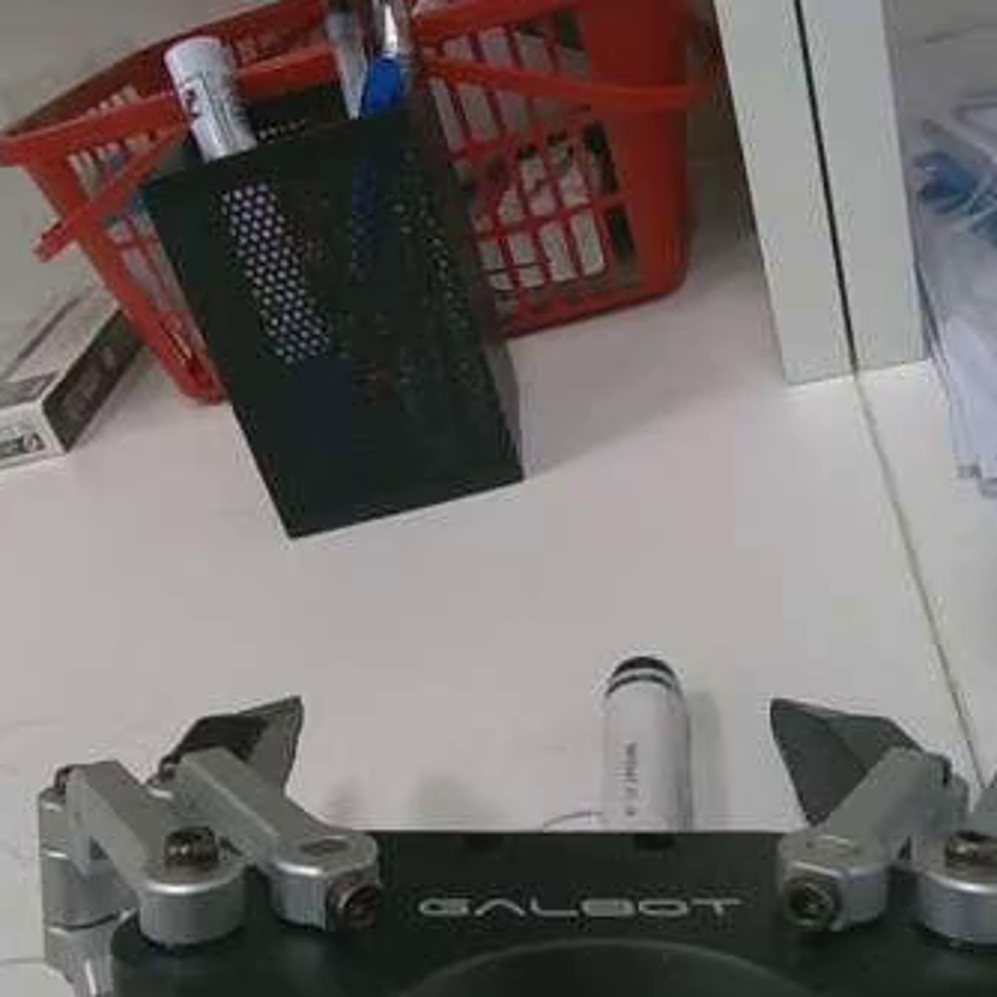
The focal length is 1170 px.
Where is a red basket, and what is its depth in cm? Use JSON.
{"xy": [526, 97], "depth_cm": 36.1}
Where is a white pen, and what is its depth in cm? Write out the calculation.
Position in the image: (637, 738)
Edges: (604, 744), (691, 744)
Size in pixels = 691 - 604 = 87 px
True size ~ 1.6 cm
Depth = focal length * true size / size in pixels = 1170 * 1.6 / 87 = 21.5 cm
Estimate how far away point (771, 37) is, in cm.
28.3
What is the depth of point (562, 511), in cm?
31.3
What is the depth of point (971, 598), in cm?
23.8
